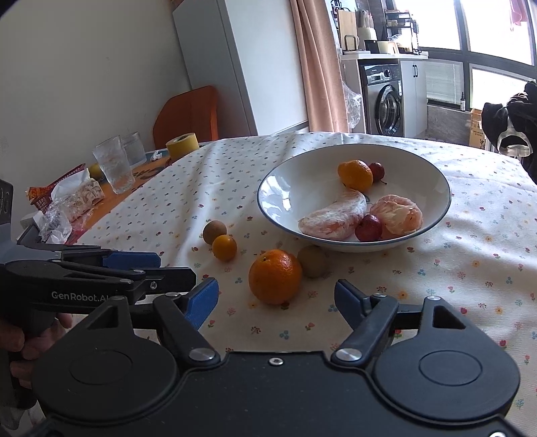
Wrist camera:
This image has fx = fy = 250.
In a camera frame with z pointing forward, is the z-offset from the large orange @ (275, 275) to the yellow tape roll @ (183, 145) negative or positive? positive
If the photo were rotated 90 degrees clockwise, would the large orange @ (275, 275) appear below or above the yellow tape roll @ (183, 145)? below
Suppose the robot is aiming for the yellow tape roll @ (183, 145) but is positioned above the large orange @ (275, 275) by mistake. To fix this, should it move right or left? left
